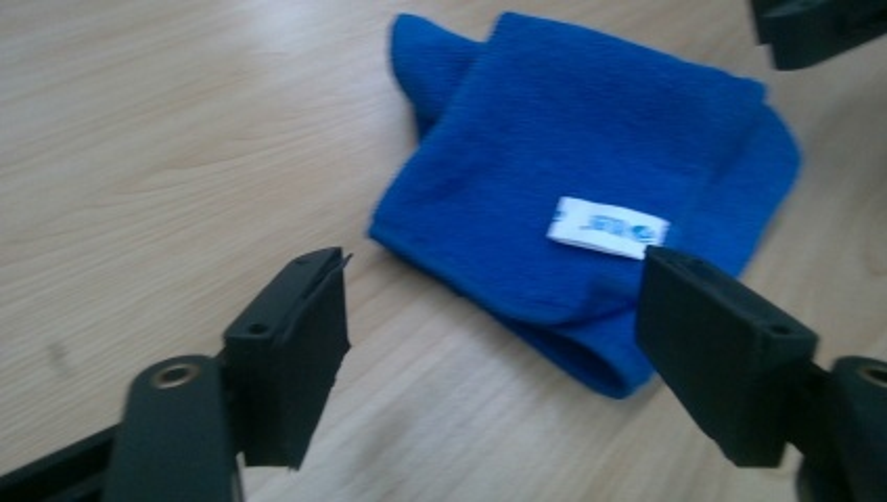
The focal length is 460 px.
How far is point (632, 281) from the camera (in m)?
0.147
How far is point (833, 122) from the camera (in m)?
0.227
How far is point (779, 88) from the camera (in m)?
0.243
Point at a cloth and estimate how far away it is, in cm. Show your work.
Location: (584, 178)
Endpoints: (414, 155), (748, 259)
Size in the image = sqrt((748 - 414)^2 + (259 - 155)^2) = 350 px
Physical size: about 13.1 cm
Depth = focal length * physical size / size in the image = 460 * 13.1 / 350 = 17.2 cm
